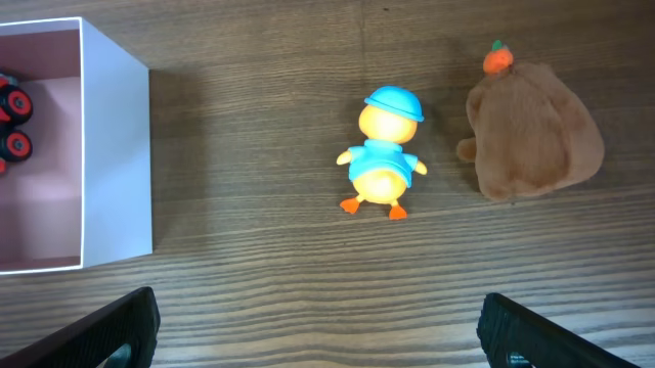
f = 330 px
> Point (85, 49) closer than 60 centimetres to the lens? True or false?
true
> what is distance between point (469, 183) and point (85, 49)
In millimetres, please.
approximately 345 millimetres
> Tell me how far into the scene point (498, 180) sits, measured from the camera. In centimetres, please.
approximately 27.3 centimetres
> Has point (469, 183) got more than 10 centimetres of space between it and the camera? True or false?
true
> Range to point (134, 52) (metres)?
approximately 0.343 metres
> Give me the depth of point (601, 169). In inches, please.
approximately 12.3 inches
